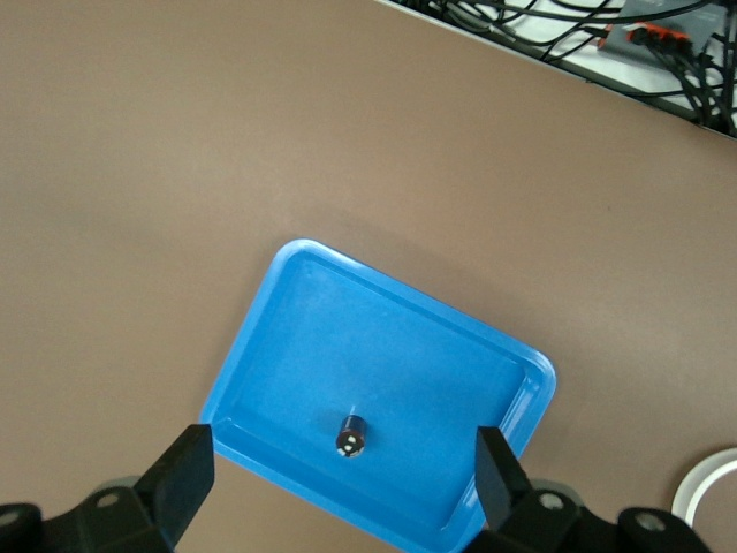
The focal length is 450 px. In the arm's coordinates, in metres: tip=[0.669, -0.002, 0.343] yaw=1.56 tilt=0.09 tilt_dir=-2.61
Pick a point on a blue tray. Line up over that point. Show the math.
Blue tray: at (392, 334)
Going straight down, the gripper lands at: (378, 332)
Gap right in the image ≈ 0.015 m
Gap up in the image ≈ -0.003 m
Image right, in the arm's axes = (cos(yaw), sin(yaw)) = (cos(1.56), sin(1.56)) = (0.011, 1.000)
Image up, in the arm's axes = (-sin(yaw), cos(yaw)) = (-1.000, 0.011)
Move = gap right × image right + gap up × image up = 0.015 × (0.011, 1.000) + (-0.003) × (-1.000, 0.011) = (0.003, 0.015) m
New position = tip + move = (0.669, -0.002) + (0.003, 0.015) = (0.672, 0.013) m
Distance to move = √(0.003² + 0.015²) = 0.015 m
Already lined up (within 0.02 m)? 0.015 < 0.02, so yes
